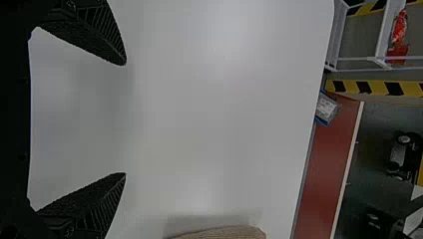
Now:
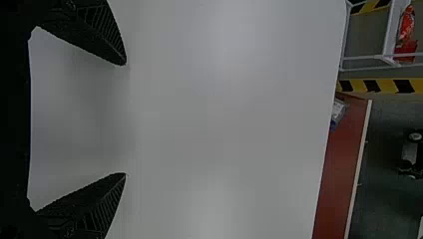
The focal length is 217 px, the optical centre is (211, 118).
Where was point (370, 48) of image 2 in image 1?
[364, 50]
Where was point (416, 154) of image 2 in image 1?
[404, 157]
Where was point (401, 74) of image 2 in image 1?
[392, 76]
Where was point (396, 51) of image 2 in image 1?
[388, 54]
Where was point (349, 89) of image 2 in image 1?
[342, 89]
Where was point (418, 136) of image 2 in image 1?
[407, 139]
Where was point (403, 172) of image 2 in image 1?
[391, 174]
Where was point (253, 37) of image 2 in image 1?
[240, 29]
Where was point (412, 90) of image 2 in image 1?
[401, 92]
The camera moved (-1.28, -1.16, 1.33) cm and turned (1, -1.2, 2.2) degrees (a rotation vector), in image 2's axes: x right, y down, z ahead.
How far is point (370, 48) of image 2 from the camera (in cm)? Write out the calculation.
Same point in image 1: (364, 50)
Lens distortion: small
Without the rotation = (364, 50) rotated by (-1, 1.2, -2.2) degrees = (367, 47)
Parallax in x = 367 − 370 = -3 px, too small to triangulate
Estimated depth ≈ 165.8 cm
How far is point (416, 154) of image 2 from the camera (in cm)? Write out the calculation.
Same point in image 1: (404, 157)
Lens distortion: small
Without the rotation = (404, 157) rotated by (-1, 1.2, -2.2) degrees = (414, 154)
Parallax in x = 414 − 416 = -2 px, too small to triangulate
Estimated depth ≈ 334.9 cm
